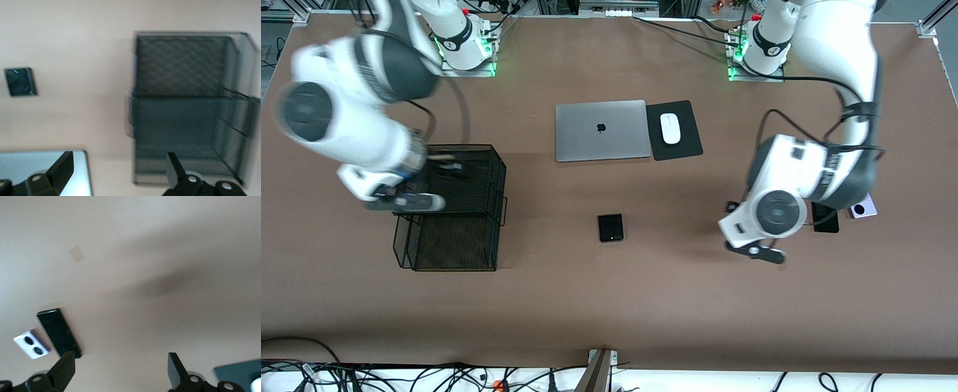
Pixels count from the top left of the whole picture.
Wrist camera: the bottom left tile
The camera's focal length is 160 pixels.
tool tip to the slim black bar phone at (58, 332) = 12.6 in
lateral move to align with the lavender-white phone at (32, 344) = left by 11.0 in
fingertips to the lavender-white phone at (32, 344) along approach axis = 11.2 in
